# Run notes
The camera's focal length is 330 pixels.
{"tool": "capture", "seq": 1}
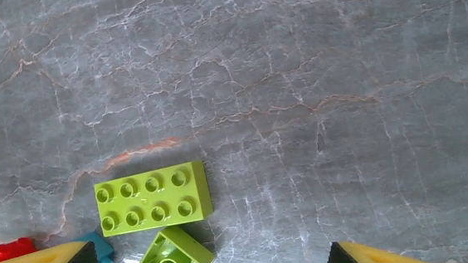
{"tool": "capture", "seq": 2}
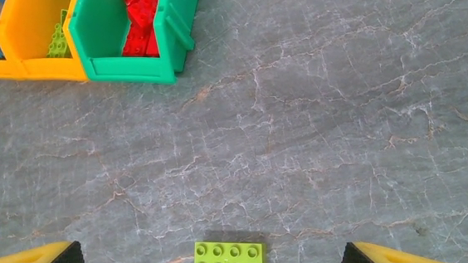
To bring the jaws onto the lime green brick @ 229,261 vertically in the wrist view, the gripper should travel 0.154 m down.
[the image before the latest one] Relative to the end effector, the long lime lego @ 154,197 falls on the left.
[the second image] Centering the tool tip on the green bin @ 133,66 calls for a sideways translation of 0.085 m left.
